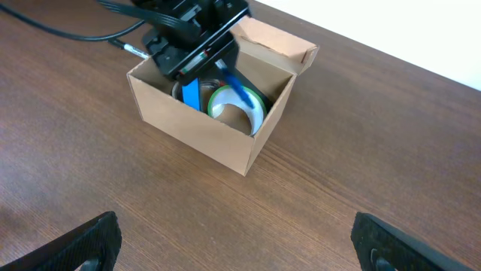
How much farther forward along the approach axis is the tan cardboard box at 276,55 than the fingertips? 0.412 meters
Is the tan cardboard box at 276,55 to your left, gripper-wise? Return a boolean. False
